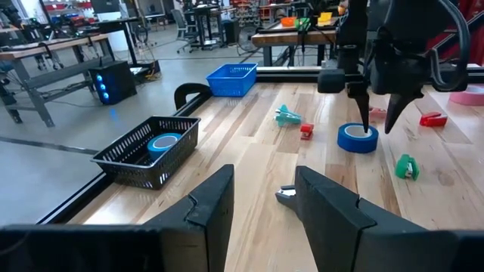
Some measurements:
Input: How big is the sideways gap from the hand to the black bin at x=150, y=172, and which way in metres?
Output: left 0.141 metres
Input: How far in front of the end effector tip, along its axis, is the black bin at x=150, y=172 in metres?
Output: 0.206 metres
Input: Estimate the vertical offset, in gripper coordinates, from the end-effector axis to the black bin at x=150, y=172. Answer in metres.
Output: down 0.105 metres
